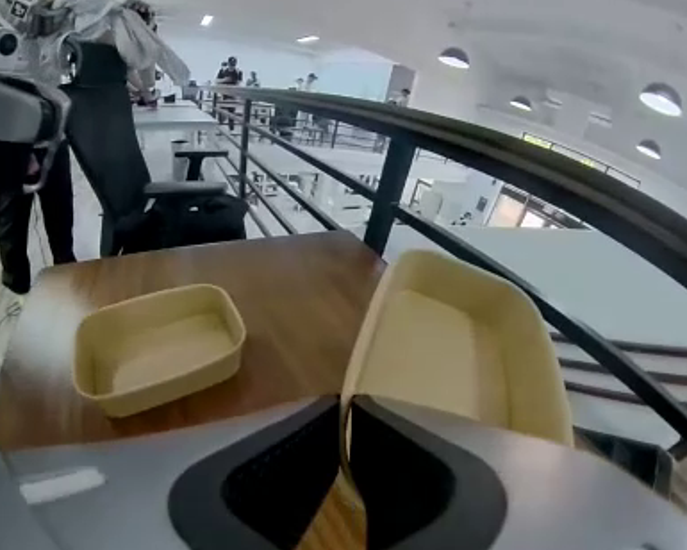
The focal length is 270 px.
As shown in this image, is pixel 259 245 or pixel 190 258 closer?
pixel 190 258

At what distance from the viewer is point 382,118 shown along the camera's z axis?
23.32 inches

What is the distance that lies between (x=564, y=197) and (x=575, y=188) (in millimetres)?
23

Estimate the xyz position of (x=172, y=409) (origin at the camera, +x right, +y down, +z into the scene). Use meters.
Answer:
(-0.165, 0.131, 0.221)

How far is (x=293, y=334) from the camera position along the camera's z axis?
1.096 feet

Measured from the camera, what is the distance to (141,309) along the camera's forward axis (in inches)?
10.42

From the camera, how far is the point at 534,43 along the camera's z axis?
9.700 ft

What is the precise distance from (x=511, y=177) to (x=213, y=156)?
119.3 cm

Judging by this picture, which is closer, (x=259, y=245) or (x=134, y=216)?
(x=259, y=245)

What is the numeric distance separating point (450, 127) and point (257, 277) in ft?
1.468

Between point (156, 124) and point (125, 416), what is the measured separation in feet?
6.694

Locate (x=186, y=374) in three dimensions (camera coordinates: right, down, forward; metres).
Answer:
(-0.143, 0.091, 0.219)

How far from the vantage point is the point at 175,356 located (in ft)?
0.875

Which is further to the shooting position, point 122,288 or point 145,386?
point 122,288

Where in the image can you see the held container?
(463,343)

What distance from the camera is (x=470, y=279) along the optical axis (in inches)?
6.84

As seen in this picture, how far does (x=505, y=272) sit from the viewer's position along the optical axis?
0.471m

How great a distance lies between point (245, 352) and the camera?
297 mm
